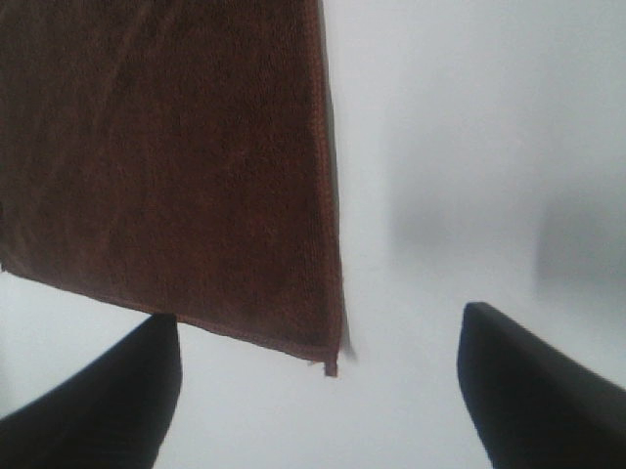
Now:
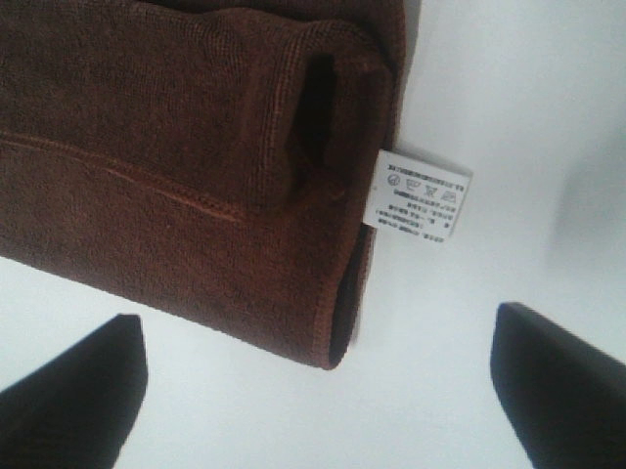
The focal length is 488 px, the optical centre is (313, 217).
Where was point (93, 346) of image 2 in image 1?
on the gripper
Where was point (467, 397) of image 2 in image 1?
[385, 218]
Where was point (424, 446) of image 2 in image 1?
[366, 294]
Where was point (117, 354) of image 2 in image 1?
on the gripper
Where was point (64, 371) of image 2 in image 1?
on the gripper
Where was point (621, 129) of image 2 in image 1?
out of view
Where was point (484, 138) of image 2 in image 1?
out of view
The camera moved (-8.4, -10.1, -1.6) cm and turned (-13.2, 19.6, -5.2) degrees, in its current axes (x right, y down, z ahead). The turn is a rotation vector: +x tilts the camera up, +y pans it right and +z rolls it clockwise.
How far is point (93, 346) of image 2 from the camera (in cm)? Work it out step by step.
Match in image 1: it moves with the camera, so can't triangulate
Depth by eye ≈ 9.8 cm
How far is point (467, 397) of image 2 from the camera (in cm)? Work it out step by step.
Match in image 1: (385, 218)
Lens distortion: small
With the camera's turn undone = (385, 218) rotated by (13.2, -19.6, 5.2) degrees = (220, 101)
Disparity in y = 101 − 397 = -296 px
Pixels from centre = 101 − 217 = -116 px
Depth = (focal length × move down − pixels from centre × move ahead) ÷ disparity = (488 × (-10.1) − (-116) × (-1.6)) ÷ (-296) = (-4928.8 − 185.6) ÷ (-296) = -5114.4 ÷ (-296) = 17.3 cm
